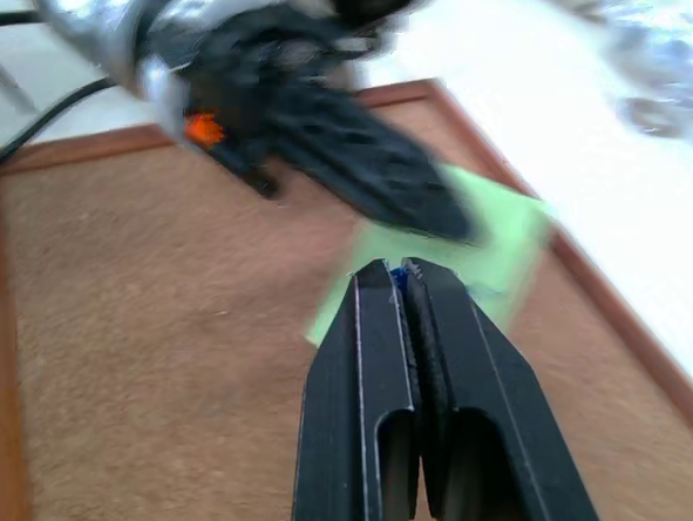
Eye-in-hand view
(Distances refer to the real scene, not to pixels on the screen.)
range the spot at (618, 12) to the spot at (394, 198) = 38 cm
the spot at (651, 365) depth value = 23 cm
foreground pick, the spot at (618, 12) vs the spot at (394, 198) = The spot at (394, 198)
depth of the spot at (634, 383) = 22 cm
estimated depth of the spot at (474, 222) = 14 cm
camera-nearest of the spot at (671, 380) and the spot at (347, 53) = The spot at (347, 53)
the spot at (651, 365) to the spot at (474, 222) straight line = 15 cm
